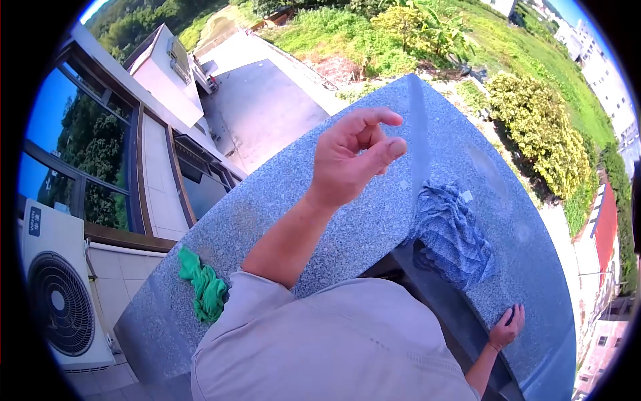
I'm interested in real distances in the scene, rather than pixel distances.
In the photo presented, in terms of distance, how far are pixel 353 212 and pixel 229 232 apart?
358mm

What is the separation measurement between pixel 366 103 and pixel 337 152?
47.6cm

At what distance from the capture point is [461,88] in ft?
22.212

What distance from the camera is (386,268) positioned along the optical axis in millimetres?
1288

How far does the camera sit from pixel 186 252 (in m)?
0.540

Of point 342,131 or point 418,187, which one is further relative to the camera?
point 418,187

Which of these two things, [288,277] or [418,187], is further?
[418,187]

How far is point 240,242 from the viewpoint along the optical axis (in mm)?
530

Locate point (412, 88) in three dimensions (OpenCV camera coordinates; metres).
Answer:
(0.276, -0.416, 0.580)

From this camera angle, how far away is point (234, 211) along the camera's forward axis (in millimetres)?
554

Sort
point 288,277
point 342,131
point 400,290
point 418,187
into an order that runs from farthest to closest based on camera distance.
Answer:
point 418,187 → point 400,290 → point 288,277 → point 342,131

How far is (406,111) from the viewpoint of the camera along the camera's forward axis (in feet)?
1.840

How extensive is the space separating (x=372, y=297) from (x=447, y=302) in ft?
3.551

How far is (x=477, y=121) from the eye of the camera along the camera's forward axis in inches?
258.40

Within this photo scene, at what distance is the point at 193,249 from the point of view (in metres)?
0.543

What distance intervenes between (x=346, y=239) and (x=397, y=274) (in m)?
0.960

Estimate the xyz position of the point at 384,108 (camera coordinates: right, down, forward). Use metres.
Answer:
(0.054, -0.102, 0.188)

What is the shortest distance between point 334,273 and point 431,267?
286 millimetres

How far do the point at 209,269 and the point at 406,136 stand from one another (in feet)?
2.291

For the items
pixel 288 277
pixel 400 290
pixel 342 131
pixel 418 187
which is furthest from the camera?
pixel 418 187

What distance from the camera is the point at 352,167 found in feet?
0.681

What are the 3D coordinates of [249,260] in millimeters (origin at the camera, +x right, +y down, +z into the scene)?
(-144, 89, 331)
